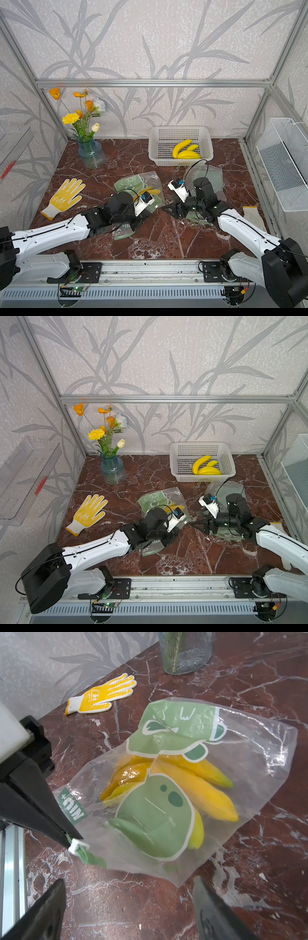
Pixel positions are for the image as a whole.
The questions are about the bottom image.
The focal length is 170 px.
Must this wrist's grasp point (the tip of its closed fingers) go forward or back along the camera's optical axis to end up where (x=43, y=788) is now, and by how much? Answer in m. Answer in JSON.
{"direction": "forward", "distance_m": 0.033}

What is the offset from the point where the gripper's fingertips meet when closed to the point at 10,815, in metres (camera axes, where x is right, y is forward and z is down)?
(-0.089, 0.016, -0.032)

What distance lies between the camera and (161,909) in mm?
203

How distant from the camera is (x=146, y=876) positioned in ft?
0.735

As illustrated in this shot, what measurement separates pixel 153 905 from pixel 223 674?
0.448 m

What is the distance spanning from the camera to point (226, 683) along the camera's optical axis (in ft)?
1.318

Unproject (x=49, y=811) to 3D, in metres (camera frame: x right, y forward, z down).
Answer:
(-0.084, 0.128, 0.019)

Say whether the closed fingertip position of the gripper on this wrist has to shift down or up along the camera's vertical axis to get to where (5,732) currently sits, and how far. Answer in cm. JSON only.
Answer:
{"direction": "up", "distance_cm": 7.1}

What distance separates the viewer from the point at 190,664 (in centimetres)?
44.6

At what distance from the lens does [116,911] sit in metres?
0.209

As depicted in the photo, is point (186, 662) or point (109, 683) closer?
point (186, 662)

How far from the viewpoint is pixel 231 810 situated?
212 mm

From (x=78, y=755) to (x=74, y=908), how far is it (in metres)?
0.290

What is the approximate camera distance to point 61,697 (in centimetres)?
58.9

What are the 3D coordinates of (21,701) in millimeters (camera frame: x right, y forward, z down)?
(-452, 529, -270)

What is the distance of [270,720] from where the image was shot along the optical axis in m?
0.315

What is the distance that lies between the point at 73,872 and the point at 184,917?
0.532 feet

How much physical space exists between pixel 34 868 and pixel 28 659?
0.574m

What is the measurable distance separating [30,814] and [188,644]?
0.474 m

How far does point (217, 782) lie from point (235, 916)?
18.3 centimetres

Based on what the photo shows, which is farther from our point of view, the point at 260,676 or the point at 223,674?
the point at 223,674

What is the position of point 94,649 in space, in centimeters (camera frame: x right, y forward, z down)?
(-20.6, 56.5, -43.0)

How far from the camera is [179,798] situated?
0.613ft

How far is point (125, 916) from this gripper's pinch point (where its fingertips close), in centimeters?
14.8

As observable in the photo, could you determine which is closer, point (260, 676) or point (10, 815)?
point (10, 815)

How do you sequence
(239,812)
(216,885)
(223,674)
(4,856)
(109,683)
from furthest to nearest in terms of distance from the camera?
(109,683)
(223,674)
(4,856)
(239,812)
(216,885)

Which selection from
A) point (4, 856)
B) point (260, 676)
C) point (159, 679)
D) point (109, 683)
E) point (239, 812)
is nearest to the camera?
point (239, 812)
